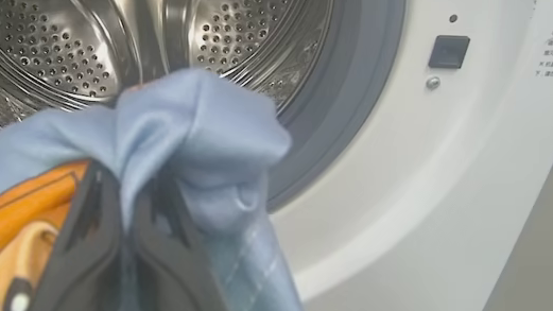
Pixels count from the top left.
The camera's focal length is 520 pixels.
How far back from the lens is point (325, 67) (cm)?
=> Approx. 36.1 cm.
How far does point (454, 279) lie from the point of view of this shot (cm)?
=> Approx. 44.5 cm.
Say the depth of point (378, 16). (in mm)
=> Approx. 325 mm.
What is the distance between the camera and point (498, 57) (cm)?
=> Approx. 35.5 cm.
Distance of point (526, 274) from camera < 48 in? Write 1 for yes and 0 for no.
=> 1
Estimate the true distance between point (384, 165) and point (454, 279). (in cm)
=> Approx. 11.4 cm.
